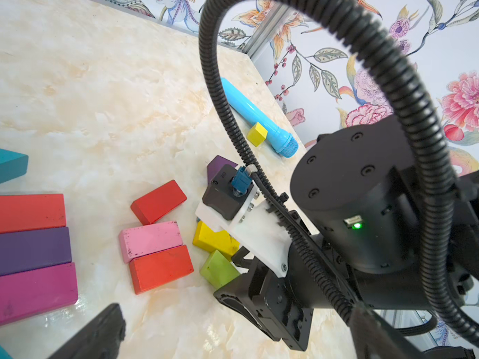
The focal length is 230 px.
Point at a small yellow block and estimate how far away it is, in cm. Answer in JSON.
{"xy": [208, 239], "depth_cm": 28.7}
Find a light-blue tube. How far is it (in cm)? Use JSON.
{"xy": [284, 144], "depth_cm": 50.1}
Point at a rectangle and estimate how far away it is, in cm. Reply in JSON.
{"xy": [5, 299], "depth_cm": 15.9}
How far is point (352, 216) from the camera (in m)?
0.103
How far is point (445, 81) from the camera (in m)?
0.496
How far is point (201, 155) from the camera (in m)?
0.372
